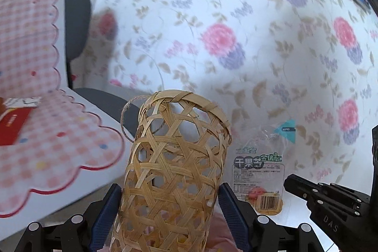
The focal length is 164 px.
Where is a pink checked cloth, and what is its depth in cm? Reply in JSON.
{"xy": [35, 154], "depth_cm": 17.6}
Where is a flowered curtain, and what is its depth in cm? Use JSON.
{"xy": [247, 43], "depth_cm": 36.6}
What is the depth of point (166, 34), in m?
0.463
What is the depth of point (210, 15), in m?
0.374
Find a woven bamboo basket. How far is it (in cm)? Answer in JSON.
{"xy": [170, 189], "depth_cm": 10.3}
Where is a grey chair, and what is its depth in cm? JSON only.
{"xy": [80, 29], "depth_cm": 35.7}
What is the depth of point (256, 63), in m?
0.381
